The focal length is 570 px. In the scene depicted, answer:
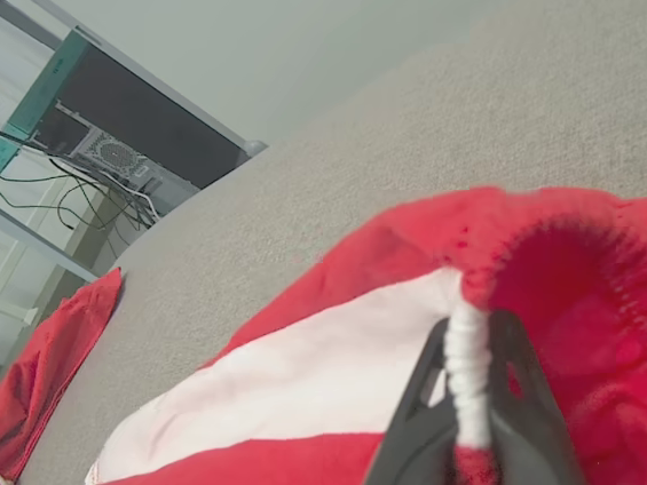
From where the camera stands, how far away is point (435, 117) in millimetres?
284

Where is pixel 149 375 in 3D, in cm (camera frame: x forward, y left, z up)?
(38.0, 10.2, -8.1)

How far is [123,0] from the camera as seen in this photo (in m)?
0.739

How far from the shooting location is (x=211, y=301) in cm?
37.5

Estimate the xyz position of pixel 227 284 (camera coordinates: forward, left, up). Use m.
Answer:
(0.369, 0.056, -0.025)

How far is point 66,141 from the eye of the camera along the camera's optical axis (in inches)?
49.51

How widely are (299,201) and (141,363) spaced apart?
15.5 cm

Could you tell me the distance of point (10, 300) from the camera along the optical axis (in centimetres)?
192.4

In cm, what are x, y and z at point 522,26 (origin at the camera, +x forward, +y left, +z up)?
(27.5, -10.1, 11.2)

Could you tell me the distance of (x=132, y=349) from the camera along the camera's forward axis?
17.27 inches

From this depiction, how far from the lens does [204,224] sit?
495 mm

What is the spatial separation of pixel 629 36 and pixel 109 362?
1.367 ft

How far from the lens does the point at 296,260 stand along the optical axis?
12.22 inches

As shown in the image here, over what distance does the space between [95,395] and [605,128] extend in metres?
0.399

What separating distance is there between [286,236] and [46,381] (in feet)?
0.928

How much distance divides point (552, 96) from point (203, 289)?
0.260 m

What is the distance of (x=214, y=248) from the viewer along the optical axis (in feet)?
1.410
